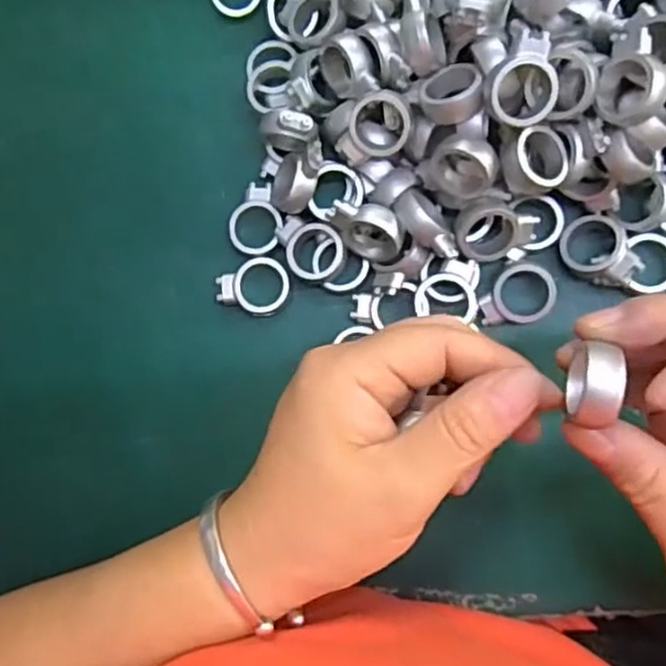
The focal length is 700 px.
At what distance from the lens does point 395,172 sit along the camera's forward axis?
0.300 m

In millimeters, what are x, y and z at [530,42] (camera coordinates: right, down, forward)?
(72, -107, 258)

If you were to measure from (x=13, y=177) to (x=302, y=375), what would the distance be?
0.208 meters

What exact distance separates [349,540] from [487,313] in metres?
0.133

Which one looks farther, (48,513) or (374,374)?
(48,513)

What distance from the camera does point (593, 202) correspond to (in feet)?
1.006

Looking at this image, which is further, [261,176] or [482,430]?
[261,176]

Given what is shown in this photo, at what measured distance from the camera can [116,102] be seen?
33.7 centimetres

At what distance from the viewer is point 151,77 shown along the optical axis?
13.24 inches

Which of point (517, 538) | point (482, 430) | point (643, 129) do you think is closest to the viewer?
point (482, 430)

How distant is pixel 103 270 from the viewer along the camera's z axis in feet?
1.099

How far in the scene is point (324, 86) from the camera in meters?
0.309

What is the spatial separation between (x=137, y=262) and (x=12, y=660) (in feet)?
0.577

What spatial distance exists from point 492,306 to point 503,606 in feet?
0.421

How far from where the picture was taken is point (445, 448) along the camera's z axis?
0.215m

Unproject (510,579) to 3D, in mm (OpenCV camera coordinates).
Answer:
(76, 105, 313)

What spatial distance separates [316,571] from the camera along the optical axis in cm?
22.2

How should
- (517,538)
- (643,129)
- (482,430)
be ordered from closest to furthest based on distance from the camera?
(482,430), (643,129), (517,538)

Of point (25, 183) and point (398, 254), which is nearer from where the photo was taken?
point (398, 254)

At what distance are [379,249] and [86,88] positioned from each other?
17.1cm

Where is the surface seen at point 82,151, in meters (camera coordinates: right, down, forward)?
(-0.126, -0.091, 0.337)

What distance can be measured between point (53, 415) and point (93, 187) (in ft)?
0.373

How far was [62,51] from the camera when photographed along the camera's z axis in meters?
0.337
